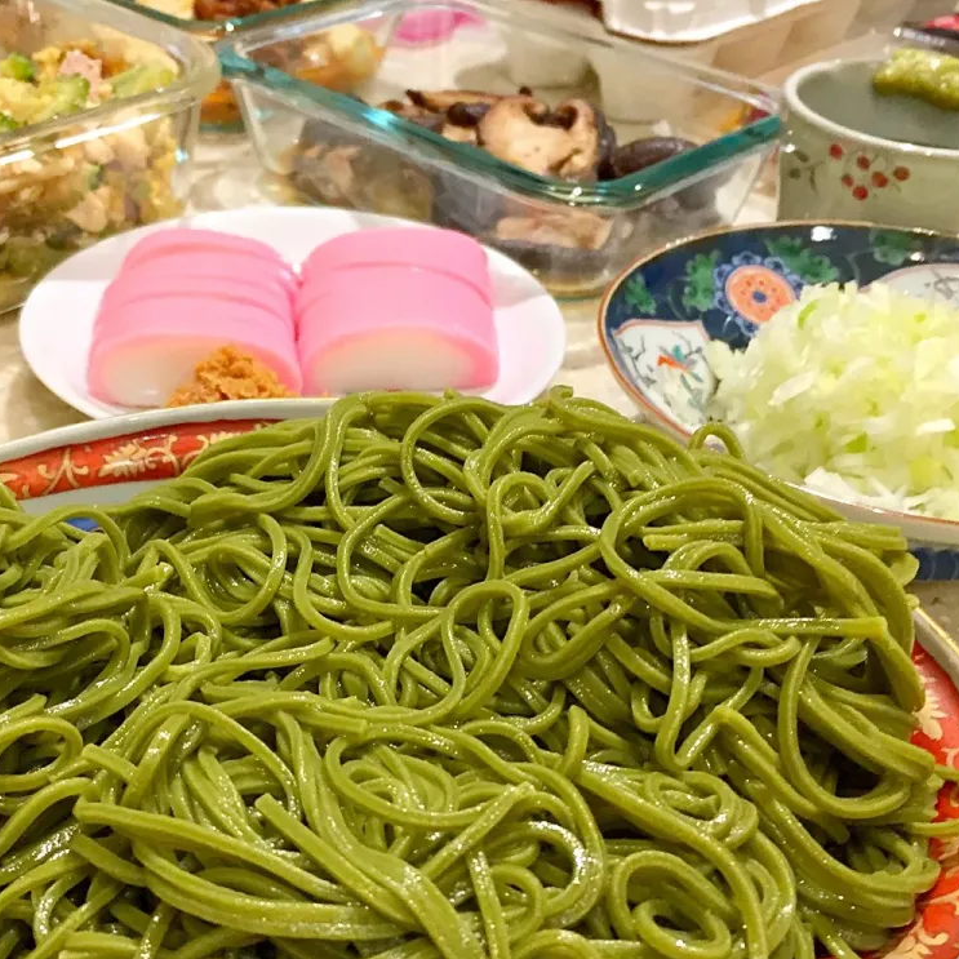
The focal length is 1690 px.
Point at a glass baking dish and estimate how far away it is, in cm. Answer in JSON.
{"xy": [485, 182], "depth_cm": 47.7}
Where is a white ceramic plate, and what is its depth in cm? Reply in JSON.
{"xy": [294, 242], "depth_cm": 49.3}
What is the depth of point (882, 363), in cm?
39.6
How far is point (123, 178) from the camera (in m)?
0.49
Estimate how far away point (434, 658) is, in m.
0.32
